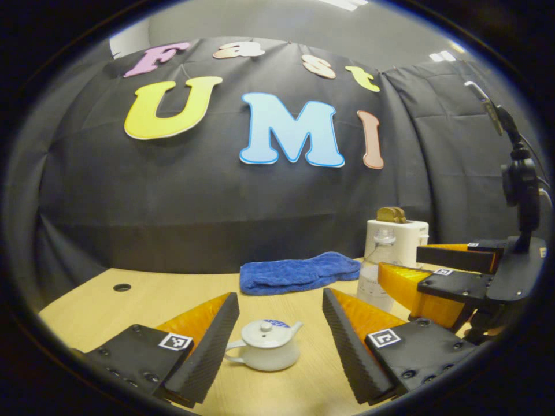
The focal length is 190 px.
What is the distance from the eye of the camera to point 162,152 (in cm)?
47.3

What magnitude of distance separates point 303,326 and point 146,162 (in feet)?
2.101

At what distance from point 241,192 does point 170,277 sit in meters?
0.384

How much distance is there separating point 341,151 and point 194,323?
708mm

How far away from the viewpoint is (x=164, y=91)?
0.453 meters

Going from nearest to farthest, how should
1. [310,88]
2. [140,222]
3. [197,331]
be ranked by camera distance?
[197,331] < [140,222] < [310,88]

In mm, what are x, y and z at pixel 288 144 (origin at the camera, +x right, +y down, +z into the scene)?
(38, -240, 584)

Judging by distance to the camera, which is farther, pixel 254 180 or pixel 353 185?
pixel 353 185

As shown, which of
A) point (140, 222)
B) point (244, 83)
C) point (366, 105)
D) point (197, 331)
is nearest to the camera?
point (197, 331)

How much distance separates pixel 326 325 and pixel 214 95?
31.91 inches

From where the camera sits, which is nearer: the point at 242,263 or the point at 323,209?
the point at 242,263

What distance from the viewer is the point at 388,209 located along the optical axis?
1.774ft

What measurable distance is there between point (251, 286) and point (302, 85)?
848mm

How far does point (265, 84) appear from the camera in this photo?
0.572 m

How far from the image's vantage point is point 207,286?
0.445 meters

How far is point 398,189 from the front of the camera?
0.718 metres

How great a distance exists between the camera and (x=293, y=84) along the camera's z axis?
0.602 metres

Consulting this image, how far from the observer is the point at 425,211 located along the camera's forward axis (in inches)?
30.77

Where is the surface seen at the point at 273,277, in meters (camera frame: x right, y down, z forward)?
(-0.011, 0.205, 0.447)

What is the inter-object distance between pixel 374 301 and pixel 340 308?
141mm

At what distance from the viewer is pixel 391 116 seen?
730 millimetres

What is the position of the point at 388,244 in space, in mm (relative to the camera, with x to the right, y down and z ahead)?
(146, 53, 207)

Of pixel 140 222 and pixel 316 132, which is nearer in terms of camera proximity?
pixel 140 222
